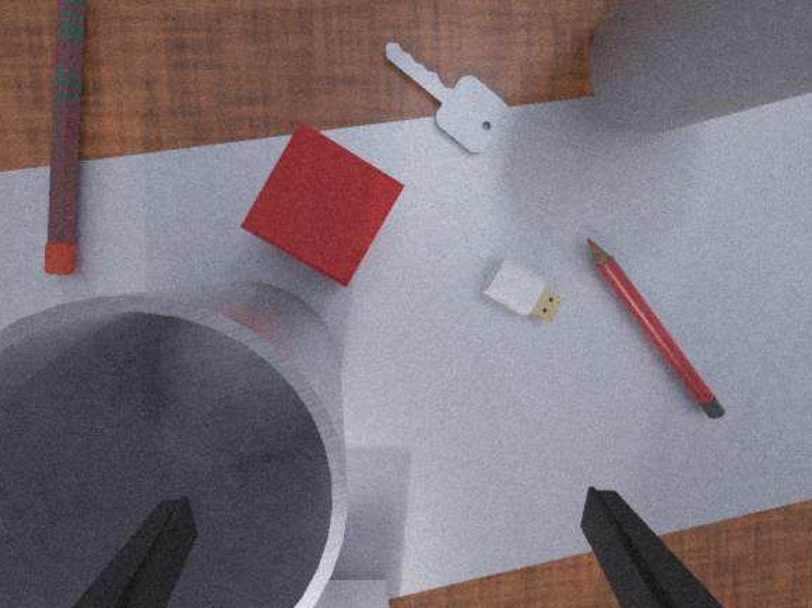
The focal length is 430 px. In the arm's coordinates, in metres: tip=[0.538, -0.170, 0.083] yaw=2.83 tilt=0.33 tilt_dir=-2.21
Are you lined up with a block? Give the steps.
Block: pixel (322, 204)
Going straight down, the gripper lands at: (356, 370)
Error right in the picture ≈ -0.011 m
Error up in the picture ≈ 0.066 m
Picture right, in the arm's axes = (cos(yaw), sin(yaw)) = (cos(2.83), sin(2.83)) = (-0.952, 0.307)
Picture up, in the arm's axes = (-sin(yaw), cos(yaw)) = (-0.307, -0.952)
Move = error right × picture right + error up × picture up = -0.011 × (-0.952, 0.307) + 0.066 × (-0.307, -0.952) = (-0.010, -0.066) m
New position = tip + move = (0.538, -0.170) + (-0.010, -0.066) = (0.528, -0.236) m
Distance to move = √((-0.010)² + (-0.066)²) = 0.067 m
Lined up (within 0.02 m)? 0.067 ≥ 0.02, so no
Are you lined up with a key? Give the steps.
Key: pixel (456, 104)
Going straight down, the gripper lands at: (356, 370)
Error right in the picture ≈ 0.045 m
Error up in the picture ≈ 0.113 m
Picture right, in the arm's axes = (cos(yaw), sin(yaw)) = (cos(2.83), sin(2.83)) = (-0.952, 0.307)
Picture up, in the arm's axes = (-sin(yaw), cos(yaw)) = (-0.307, -0.952)
Move = error right × picture right + error up × picture up = 0.045 × (-0.952, 0.307) + 0.113 × (-0.307, -0.952) = (-0.078, -0.094) m
New position = tip + move = (0.538, -0.170) + (-0.078, -0.094) = (0.460, -0.264) m
Distance to move = √((-0.078)² + (-0.094)²) = 0.122 m
Lined up (within 0.02 m)? 0.122 ≥ 0.02, so no
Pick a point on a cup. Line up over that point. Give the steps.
Cup: pixel (710, 44)
Going straight down, the gripper lands at: (356, 370)
Error right in the picture ≈ 0.107 m
Error up in the picture ≈ 0.110 m
Picture right, in the arm's axes = (cos(yaw), sin(yaw)) = (cos(2.83), sin(2.83)) = (-0.952, 0.307)
Picture up, in the arm's axes = (-sin(yaw), cos(yaw)) = (-0.307, -0.952)
Move = error right × picture right + error up × picture up = 0.107 × (-0.952, 0.307) + 0.110 × (-0.307, -0.952) = (-0.136, -0.072) m
New position = tip + move = (0.538, -0.170) + (-0.136, -0.072) = (0.402, -0.242) m
Distance to move = √((-0.136)² + (-0.072)²) = 0.154 m
Lined up before moving (within 0.02 m)? 0.154 ≥ 0.02, so no
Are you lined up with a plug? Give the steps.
Plug: pixel (522, 290)
Going straight down, the gripper lands at: (356, 370)
Error right in the picture ≈ 0.071 m
Error up in the picture ≈ 0.033 m
Picture right, in the arm's axes = (cos(yaw), sin(yaw)) = (cos(2.83), sin(2.83)) = (-0.952, 0.307)
Picture up, in the arm's axes = (-sin(yaw), cos(yaw)) = (-0.307, -0.952)
Move = error right × picture right + error up × picture up = 0.071 × (-0.952, 0.307) + 0.033 × (-0.307, -0.952) = (-0.078, -0.010) m
New position = tip + move = (0.538, -0.170) + (-0.078, -0.010) = (0.460, -0.180) m
Distance to move = √((-0.078)² + (-0.010)²) = 0.079 m
Lined up (within 0.02 m)? 0.079 ≥ 0.02, so no
